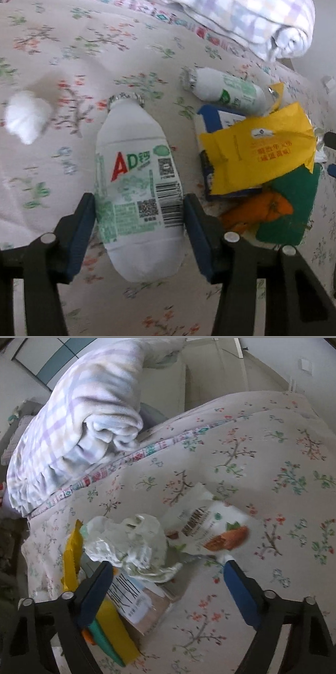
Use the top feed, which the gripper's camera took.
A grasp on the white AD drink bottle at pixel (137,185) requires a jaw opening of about 2.0 inches.
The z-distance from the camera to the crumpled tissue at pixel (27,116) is 5.5 inches.
